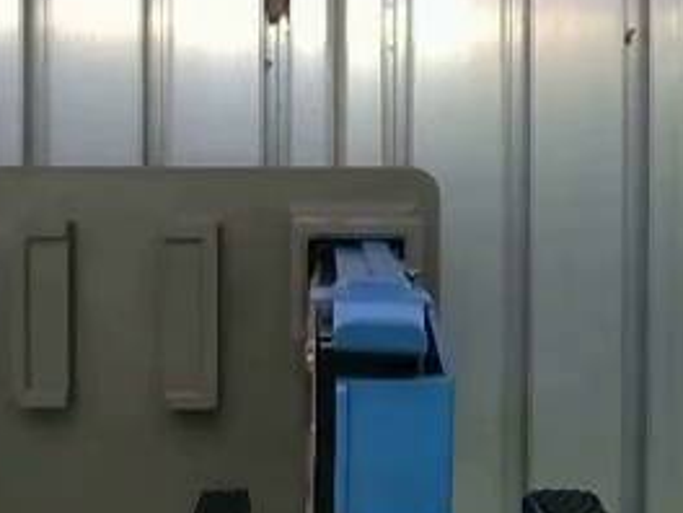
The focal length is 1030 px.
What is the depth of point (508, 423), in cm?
34.3
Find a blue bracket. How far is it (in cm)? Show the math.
Location: (391, 475)
Opposite edges: (334, 391), (450, 379)
Size in pixels = sqrt((450 - 334)^2 + (391 - 379)^2) = 117 px
Actual size ≈ 2.1 cm
Depth = focal length * actual size / size in pixels = 1030 * 2.1 / 117 = 18.5 cm
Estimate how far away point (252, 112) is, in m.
0.342
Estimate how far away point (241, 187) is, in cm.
33.3
